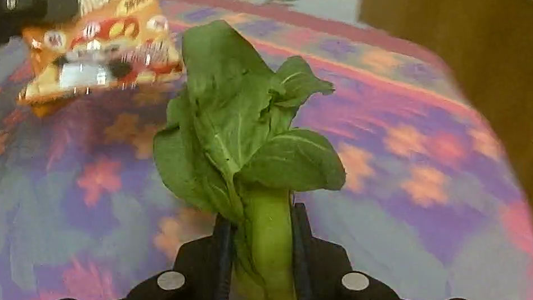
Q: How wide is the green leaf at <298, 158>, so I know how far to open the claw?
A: 20 millimetres
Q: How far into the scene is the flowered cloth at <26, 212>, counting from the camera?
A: 194 millimetres
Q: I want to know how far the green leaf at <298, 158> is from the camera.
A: 103 millimetres
